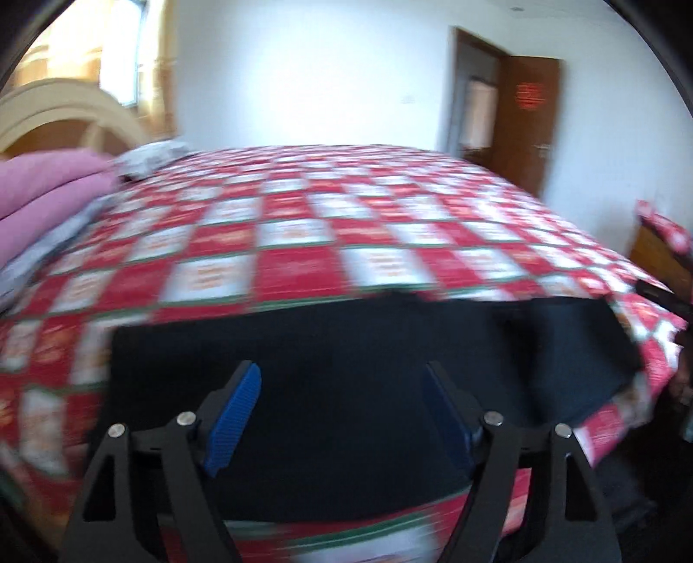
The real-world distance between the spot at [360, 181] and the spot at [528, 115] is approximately 263.3 cm.
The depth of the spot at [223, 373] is 16.0 cm.
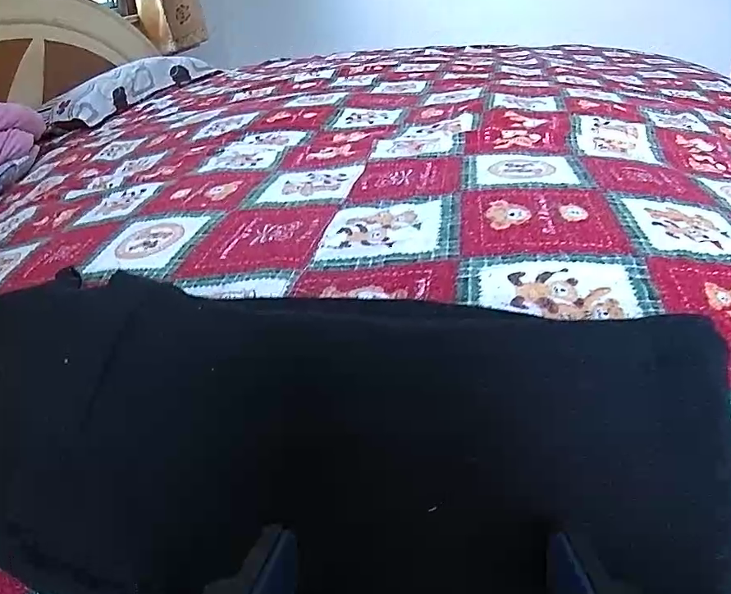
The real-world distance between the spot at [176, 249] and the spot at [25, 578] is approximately 22.8 cm.
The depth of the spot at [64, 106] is 102.0 cm.
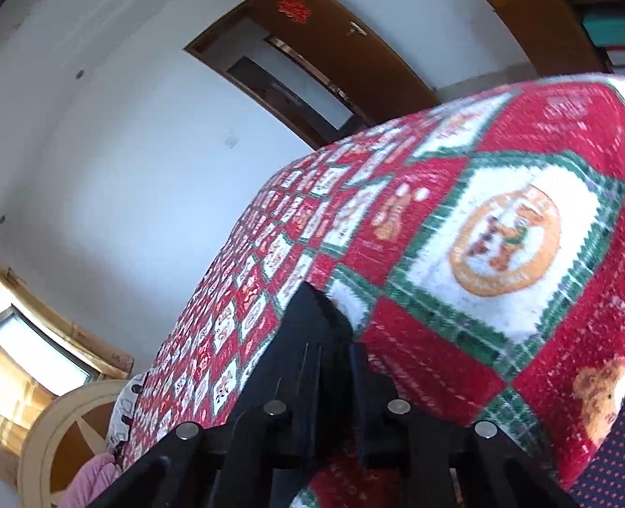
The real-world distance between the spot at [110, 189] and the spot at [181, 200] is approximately 70.8 cm.
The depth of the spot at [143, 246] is 222.1 cm.
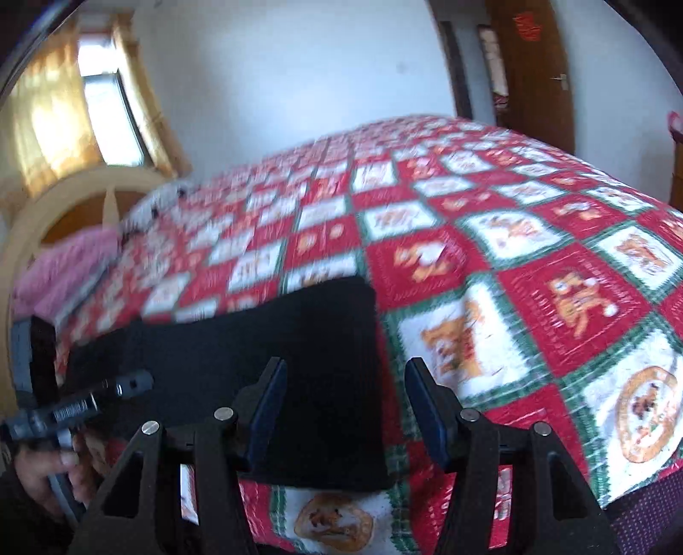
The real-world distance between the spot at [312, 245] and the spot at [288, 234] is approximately 7.7 cm.
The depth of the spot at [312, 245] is 31.1 cm.
